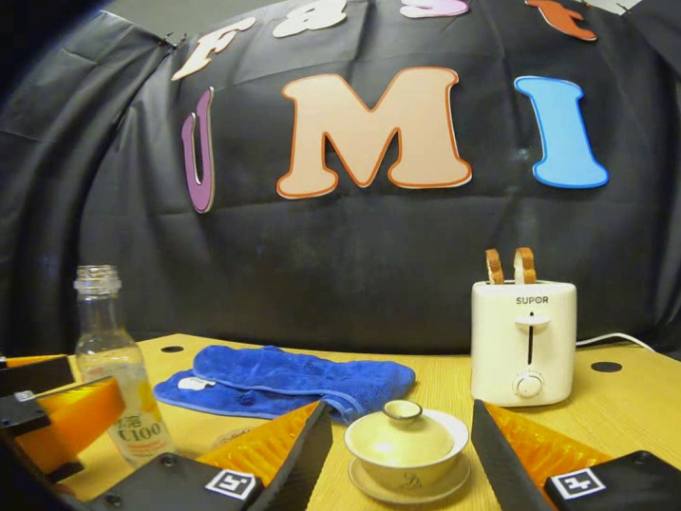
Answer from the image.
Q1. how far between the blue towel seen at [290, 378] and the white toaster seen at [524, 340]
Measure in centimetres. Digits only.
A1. 29.5

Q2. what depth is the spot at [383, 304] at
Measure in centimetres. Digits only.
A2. 57.6

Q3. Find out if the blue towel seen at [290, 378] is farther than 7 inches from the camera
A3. yes

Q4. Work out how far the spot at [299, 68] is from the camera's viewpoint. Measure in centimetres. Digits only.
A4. 61.2

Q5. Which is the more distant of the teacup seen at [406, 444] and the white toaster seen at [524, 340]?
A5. white toaster

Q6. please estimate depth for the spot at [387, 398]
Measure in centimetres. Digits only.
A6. 31.5

